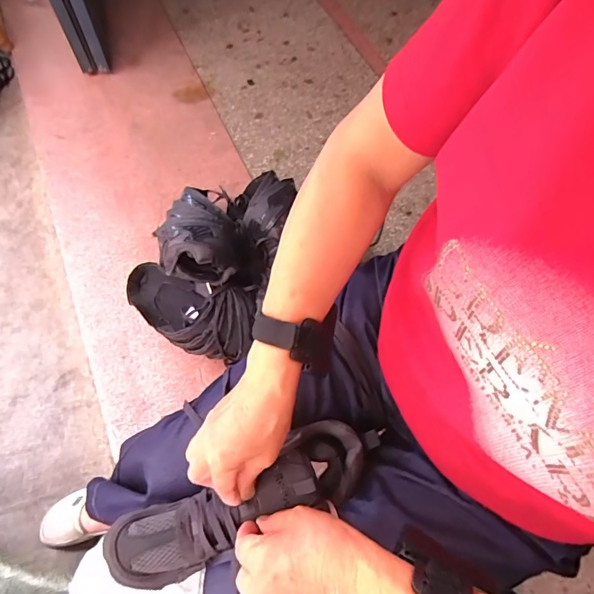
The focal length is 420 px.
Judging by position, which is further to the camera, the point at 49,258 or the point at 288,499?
the point at 49,258

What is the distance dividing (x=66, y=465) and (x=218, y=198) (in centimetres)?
68.9

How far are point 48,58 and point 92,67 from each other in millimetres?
188

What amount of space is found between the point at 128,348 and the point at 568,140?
0.907 meters

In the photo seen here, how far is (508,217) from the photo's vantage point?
0.602ft

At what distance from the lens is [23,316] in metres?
0.958

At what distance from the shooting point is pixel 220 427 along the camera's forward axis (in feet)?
1.142

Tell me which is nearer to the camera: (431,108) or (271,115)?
(431,108)

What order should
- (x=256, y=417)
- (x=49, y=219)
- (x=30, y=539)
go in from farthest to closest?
(x=49, y=219) → (x=30, y=539) → (x=256, y=417)

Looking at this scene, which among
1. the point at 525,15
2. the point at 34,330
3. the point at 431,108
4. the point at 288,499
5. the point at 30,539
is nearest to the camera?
the point at 525,15

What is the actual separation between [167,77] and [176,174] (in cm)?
37.8

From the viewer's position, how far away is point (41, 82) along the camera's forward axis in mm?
1238

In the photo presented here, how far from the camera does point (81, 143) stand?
1.143 meters

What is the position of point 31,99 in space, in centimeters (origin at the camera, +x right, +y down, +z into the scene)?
(-78.2, -58.3, 121.0)

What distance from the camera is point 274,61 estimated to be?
1.372 metres

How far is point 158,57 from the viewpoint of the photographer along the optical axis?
4.356 feet

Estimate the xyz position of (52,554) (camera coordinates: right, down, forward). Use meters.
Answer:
(-0.436, 0.459, 0.775)

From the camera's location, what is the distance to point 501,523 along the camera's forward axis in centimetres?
38.6

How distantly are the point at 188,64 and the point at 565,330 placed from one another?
57.84 inches

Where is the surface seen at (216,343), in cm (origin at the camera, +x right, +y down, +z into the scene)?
(-15.5, 8.7, 80.9)

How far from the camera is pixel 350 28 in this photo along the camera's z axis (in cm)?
153.0

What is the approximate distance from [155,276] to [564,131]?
2.825 feet
